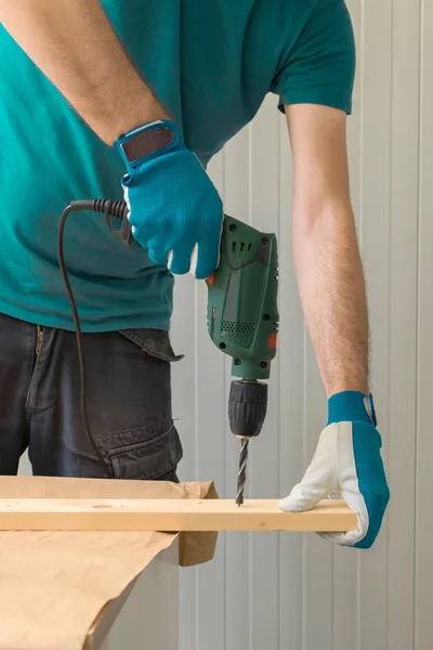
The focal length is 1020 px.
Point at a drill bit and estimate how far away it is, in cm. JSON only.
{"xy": [241, 471], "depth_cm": 125.7}
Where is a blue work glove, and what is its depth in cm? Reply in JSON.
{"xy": [346, 469], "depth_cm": 121.7}
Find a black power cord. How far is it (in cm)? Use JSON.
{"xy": [125, 238], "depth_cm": 121.0}
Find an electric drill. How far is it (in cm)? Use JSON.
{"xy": [224, 316], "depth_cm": 120.5}
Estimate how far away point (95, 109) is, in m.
1.155
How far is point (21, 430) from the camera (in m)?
1.445
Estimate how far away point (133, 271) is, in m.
1.471
